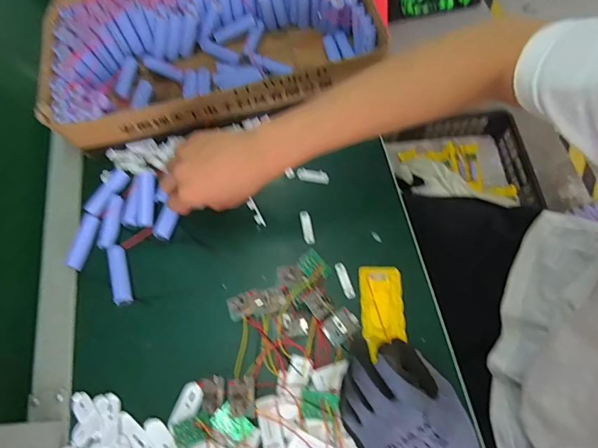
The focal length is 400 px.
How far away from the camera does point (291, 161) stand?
392mm

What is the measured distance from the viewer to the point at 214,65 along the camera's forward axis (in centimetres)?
57.0

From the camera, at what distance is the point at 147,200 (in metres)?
0.491

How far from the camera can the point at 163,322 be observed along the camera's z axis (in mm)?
446

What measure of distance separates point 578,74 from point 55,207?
0.552 meters

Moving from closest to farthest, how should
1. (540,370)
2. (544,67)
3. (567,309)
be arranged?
(544,67) → (540,370) → (567,309)

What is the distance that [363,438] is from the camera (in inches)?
13.63

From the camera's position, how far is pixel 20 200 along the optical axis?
1.772m

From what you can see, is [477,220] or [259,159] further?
[477,220]

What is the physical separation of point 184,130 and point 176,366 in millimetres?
291

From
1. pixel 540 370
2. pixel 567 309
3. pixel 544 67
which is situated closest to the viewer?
pixel 544 67

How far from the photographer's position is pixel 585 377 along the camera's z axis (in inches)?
14.60

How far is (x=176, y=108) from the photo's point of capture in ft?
1.615

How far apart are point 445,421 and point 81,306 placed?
39.5cm

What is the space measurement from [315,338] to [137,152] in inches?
13.17

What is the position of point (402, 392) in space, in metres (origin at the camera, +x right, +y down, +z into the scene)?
(0.085, 0.138, 0.331)

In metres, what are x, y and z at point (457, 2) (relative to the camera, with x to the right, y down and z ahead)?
(0.605, -0.848, 1.549)

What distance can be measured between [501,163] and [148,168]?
1112mm

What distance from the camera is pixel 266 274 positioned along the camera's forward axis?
0.464 m

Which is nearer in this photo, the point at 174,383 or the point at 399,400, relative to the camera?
the point at 399,400

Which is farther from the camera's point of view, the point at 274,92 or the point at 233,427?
the point at 274,92

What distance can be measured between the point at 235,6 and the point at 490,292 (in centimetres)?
52.2

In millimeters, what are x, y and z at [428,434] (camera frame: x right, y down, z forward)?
(103, 167, 321)
